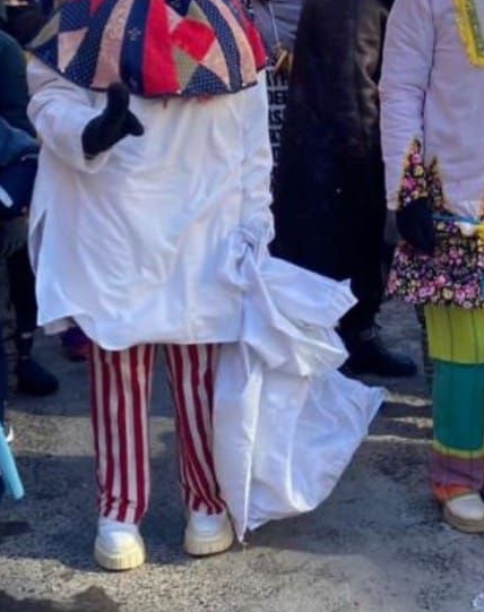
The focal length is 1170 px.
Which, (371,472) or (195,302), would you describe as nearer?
(195,302)

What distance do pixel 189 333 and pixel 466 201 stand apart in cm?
83

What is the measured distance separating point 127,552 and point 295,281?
86cm

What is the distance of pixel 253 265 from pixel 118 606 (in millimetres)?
931

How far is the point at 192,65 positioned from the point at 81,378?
2.10m

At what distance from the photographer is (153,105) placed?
2964 millimetres

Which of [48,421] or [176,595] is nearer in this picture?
[176,595]

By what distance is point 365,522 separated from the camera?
11.4ft

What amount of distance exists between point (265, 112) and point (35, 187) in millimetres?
645

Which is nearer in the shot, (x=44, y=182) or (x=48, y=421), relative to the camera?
(x=44, y=182)

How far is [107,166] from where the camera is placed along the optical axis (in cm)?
299

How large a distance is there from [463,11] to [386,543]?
4.89 feet

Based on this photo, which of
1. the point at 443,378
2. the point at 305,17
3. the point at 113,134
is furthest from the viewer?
the point at 305,17

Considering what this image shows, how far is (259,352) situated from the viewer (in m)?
3.09

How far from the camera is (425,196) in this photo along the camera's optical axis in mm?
3200

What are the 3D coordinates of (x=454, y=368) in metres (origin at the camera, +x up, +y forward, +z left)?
(-0.18, 3.33, -0.60)

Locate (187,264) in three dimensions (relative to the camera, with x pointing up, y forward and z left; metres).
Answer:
(0.11, 3.08, 0.14)

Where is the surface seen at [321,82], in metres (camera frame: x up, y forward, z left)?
(0.77, 3.99, -0.27)

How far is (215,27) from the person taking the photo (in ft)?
9.80

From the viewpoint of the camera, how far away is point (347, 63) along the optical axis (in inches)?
154

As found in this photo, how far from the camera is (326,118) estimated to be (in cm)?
403

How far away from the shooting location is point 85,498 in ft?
12.3

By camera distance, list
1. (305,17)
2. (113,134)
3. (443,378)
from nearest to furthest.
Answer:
(113,134) → (443,378) → (305,17)
